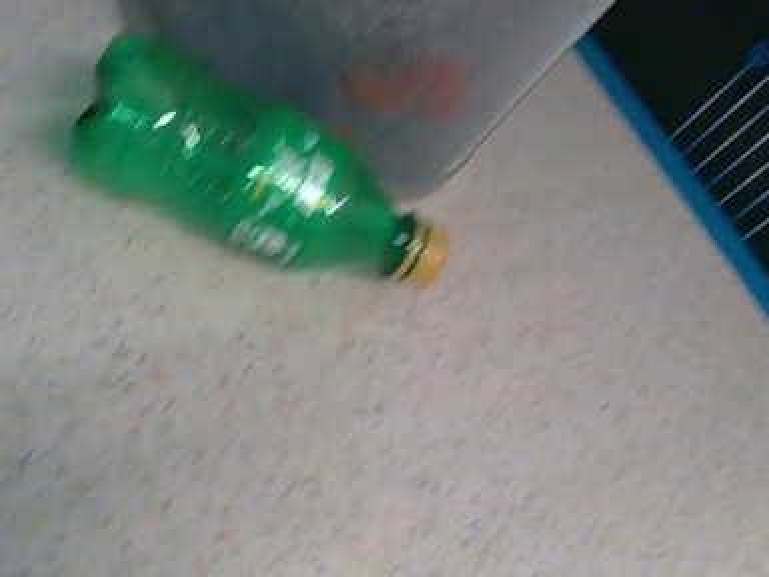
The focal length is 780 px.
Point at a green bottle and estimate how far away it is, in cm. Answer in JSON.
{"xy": [169, 135], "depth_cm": 29.5}
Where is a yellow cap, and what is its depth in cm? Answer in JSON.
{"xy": [431, 245], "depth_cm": 34.9}
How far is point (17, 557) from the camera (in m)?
0.24
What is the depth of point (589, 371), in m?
0.44
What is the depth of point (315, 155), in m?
0.31
